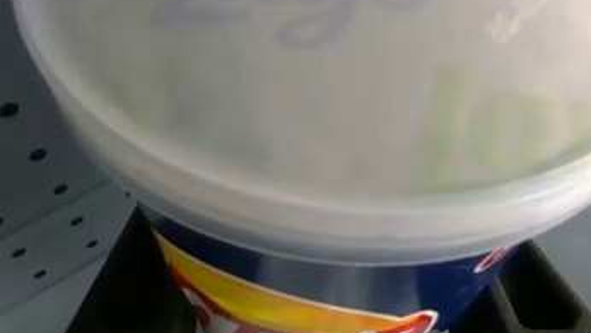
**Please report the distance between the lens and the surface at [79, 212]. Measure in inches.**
8.9 inches

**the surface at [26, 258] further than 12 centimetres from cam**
yep

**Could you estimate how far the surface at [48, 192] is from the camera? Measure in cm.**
20.7 centimetres

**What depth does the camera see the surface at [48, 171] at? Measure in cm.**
19.9 centimetres

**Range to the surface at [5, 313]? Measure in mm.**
237 millimetres

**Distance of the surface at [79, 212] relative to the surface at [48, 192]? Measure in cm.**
2.1 centimetres

